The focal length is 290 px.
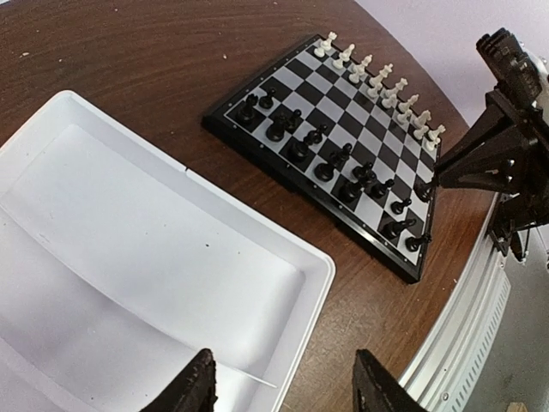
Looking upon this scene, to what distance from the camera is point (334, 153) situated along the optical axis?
29.6 centimetres

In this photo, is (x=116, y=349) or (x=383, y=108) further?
(x=383, y=108)

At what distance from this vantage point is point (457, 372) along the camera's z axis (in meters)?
0.280

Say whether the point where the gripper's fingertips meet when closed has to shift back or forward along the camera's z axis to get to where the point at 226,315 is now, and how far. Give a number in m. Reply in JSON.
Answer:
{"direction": "forward", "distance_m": 0.114}

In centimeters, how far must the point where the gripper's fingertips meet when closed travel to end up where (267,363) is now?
12.8

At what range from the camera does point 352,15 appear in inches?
21.67

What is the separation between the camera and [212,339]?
19.6 cm

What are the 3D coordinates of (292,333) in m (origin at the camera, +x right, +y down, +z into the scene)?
(0.007, 0.090, 0.205)

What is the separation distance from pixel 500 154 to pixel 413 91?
393 mm

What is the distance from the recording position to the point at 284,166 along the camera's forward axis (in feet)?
0.876

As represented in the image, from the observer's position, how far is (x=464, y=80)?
22.01 inches

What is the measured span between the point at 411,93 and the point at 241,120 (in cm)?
39.3

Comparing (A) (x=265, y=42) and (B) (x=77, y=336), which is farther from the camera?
(A) (x=265, y=42)

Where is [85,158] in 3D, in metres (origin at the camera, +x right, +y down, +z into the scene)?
(-0.166, -0.047, 0.202)

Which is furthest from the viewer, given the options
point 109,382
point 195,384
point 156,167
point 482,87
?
point 482,87

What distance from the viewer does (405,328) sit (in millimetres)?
274

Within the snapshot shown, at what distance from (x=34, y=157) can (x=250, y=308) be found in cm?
22.5

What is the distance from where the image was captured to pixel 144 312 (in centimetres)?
18.3

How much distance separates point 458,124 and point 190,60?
561 mm

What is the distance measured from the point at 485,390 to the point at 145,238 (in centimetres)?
46.5

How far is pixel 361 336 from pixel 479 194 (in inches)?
15.51

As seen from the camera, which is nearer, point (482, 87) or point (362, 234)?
point (362, 234)

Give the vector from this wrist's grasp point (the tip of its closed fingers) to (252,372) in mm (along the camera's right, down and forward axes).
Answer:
(-24, 67, 105)

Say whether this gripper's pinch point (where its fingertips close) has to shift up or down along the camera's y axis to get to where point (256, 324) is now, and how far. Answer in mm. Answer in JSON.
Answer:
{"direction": "down", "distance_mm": 32}

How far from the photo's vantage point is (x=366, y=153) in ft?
1.066

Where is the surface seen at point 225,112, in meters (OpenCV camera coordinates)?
(-0.055, -0.098, 0.263)

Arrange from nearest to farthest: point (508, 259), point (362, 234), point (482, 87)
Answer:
point (362, 234) < point (508, 259) < point (482, 87)
